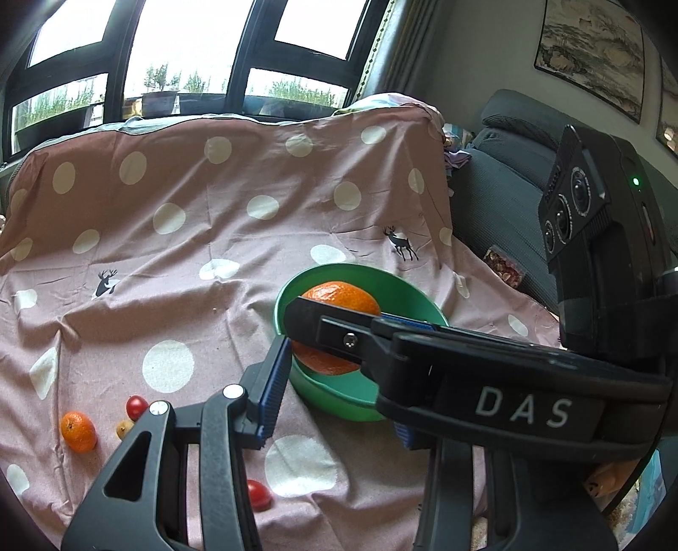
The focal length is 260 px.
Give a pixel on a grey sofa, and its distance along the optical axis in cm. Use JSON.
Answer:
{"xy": [500, 202], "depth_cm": 67.0}

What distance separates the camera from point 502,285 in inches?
22.95

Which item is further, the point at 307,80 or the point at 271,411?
the point at 307,80

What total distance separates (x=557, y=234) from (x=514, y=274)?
58.6cm

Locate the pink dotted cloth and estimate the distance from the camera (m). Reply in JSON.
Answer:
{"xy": [177, 237], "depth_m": 0.399}

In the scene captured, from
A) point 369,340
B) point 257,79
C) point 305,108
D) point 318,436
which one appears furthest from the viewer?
point 305,108

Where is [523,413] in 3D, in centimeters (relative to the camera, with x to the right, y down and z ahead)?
(3.2, 2.4, 3.2)

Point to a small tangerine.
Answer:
(79,432)

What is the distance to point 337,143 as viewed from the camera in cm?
61.0

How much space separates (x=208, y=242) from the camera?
0.42 metres

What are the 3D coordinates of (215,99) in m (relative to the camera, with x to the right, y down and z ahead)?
(-0.576, -0.826, 0.897)

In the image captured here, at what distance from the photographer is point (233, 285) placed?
328mm

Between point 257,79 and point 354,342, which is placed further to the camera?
point 257,79

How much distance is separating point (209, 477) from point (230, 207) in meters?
0.52

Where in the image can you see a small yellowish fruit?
[122, 428]

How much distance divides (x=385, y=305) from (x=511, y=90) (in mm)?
1162

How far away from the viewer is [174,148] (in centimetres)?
42.8

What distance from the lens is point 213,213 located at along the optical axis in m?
0.45

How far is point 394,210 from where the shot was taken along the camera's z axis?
0.61m

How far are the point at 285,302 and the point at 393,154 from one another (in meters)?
0.50

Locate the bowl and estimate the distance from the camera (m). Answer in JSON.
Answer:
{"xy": [406, 296], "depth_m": 0.350}

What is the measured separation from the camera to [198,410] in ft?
0.22
